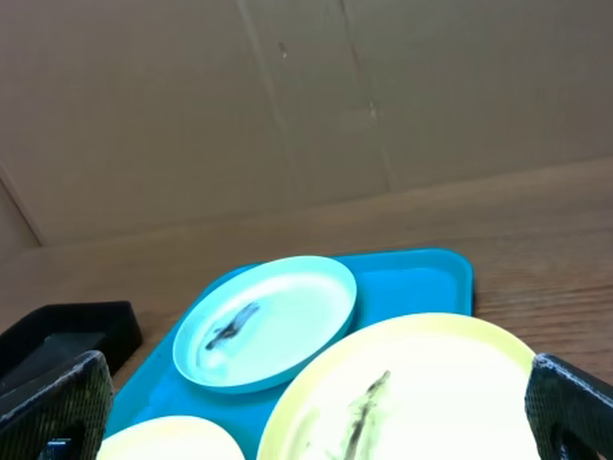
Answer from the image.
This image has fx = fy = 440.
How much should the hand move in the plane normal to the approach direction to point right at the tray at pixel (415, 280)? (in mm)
Right by 93mm and down by 160mm.
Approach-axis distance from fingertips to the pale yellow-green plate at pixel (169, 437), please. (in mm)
157mm.
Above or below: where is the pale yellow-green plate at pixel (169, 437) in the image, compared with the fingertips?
Below.
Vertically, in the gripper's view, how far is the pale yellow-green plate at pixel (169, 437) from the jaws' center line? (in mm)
Down by 219mm.
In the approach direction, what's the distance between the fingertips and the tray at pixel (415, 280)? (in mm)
287mm.
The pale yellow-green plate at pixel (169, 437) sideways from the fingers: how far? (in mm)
Left by 113mm.
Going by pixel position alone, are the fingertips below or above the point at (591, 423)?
Above.
